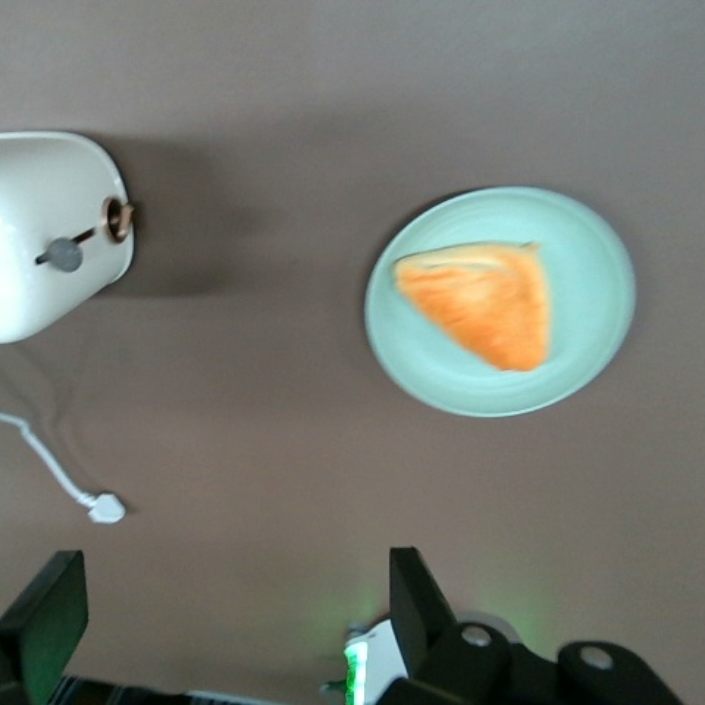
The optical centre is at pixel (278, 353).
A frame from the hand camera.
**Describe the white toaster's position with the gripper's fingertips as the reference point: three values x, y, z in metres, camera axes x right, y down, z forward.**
(-0.159, -0.151, 0.226)

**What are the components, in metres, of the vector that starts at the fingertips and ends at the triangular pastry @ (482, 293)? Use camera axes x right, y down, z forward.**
(0.164, -0.099, 0.272)

